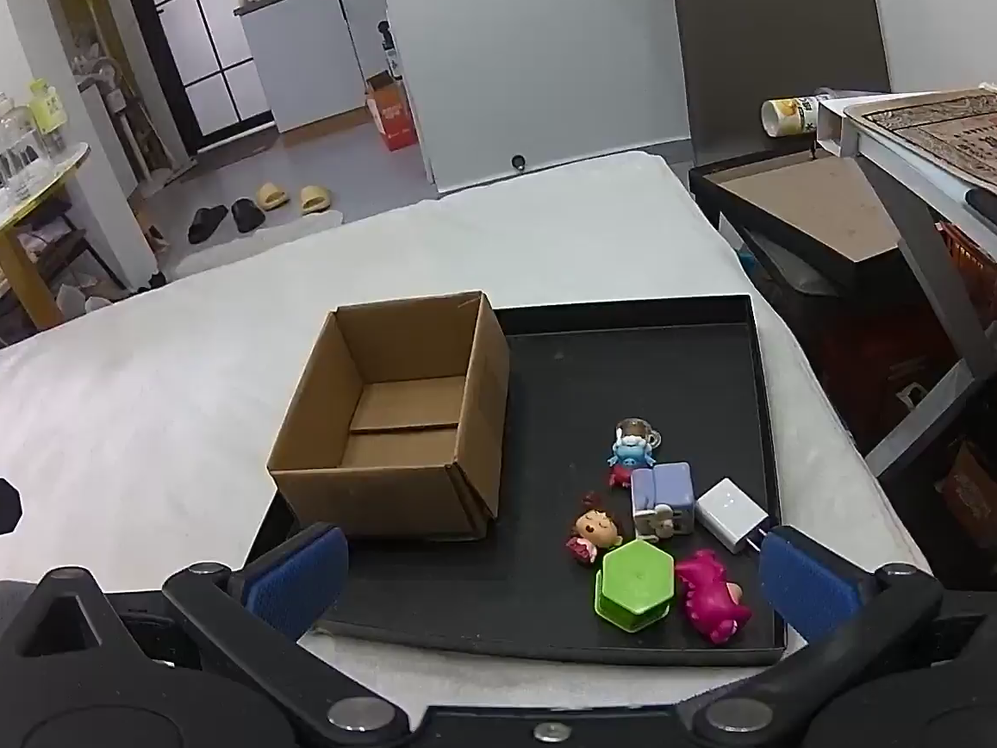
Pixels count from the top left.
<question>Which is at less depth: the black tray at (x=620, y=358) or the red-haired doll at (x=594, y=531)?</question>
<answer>the red-haired doll</answer>
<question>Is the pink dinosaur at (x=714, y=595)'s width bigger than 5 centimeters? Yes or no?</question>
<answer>no</answer>
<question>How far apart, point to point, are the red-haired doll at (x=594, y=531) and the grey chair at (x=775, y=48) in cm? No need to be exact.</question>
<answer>88 centimeters</answer>
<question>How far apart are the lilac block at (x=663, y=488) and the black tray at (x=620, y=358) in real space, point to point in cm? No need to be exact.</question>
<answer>19 centimeters</answer>
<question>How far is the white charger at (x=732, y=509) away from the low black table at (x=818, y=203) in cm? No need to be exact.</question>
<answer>54 centimeters</answer>
